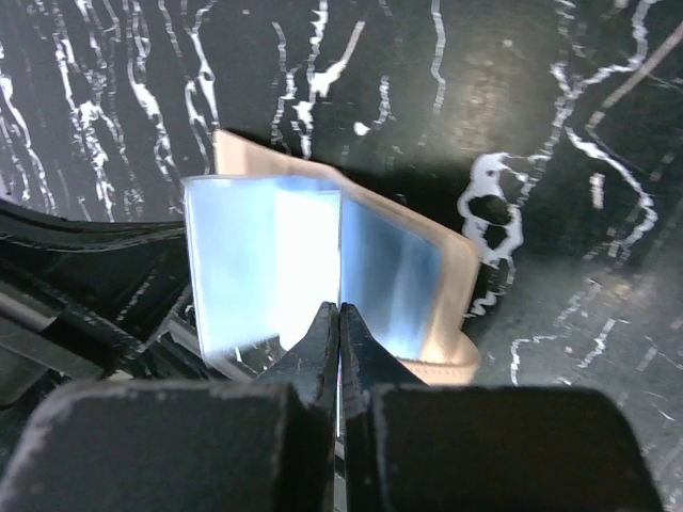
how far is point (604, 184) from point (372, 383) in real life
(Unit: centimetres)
Straight-line distance, point (372, 383) to point (604, 184): 10.3 centimetres.
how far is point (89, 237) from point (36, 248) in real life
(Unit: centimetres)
Straight-line distance, point (36, 248) to point (89, 237): 2.5 centimetres.
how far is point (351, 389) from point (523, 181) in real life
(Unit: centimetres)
Straight-line distance, point (523, 181) to point (351, 389): 10.4 centimetres.
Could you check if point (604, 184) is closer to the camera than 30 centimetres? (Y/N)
Y
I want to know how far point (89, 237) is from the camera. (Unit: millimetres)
The range from the camera to point (89, 237) is 199 millimetres.
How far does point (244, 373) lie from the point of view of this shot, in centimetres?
The camera sees point (244, 373) at a depth of 31.9 centimetres.
